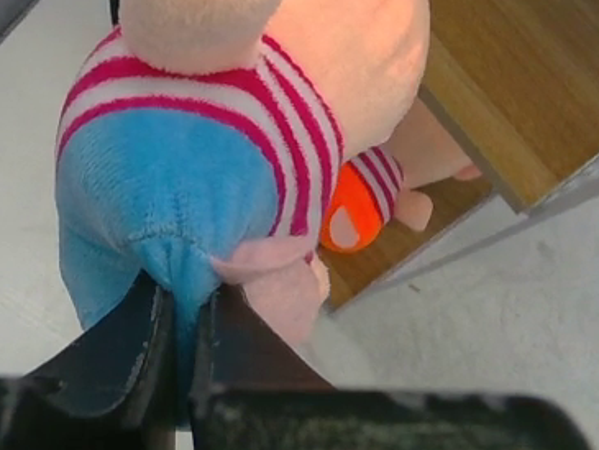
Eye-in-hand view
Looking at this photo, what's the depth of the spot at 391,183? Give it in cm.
roughly 46.3 cm
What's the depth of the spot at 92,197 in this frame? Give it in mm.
roughly 116 mm
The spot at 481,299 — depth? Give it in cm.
roughly 54.8 cm
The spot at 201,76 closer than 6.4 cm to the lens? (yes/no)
no
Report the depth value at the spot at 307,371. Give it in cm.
roughly 8.3 cm
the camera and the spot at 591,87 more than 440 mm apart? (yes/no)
no
